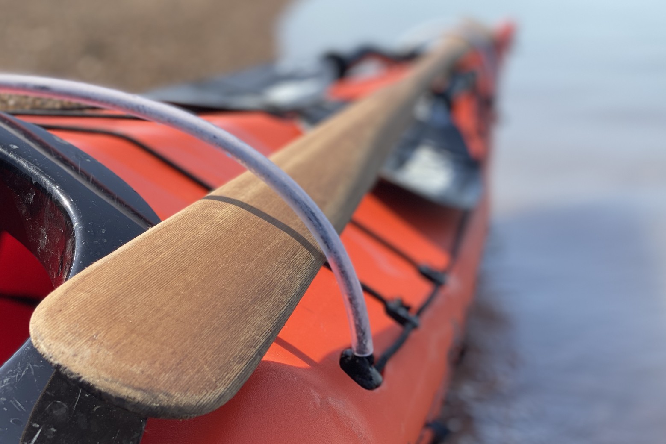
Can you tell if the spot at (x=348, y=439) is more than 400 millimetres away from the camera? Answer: Yes
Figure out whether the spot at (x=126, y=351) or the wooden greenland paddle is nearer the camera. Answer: The spot at (x=126, y=351)
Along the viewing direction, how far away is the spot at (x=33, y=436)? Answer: 791 millimetres
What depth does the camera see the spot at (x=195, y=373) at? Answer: 774 millimetres
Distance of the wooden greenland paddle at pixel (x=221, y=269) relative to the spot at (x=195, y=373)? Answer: 149 millimetres
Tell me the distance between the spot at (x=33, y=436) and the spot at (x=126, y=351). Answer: 125 millimetres
